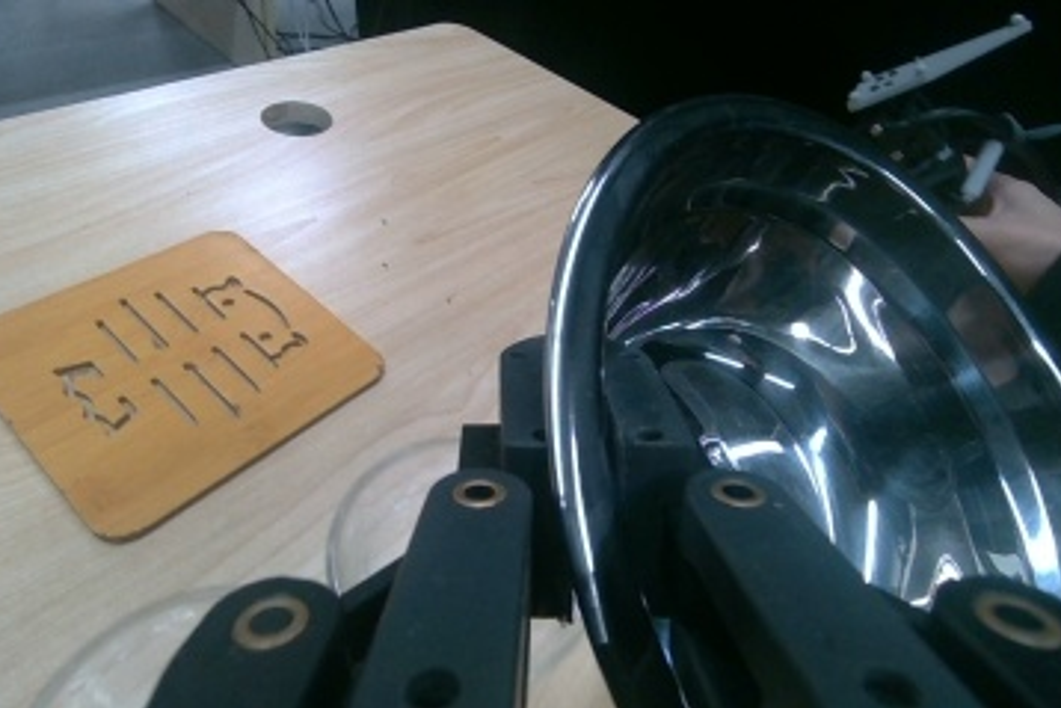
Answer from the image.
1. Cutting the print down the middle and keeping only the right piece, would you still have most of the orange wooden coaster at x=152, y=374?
no
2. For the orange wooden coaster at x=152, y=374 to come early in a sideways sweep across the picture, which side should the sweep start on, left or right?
left
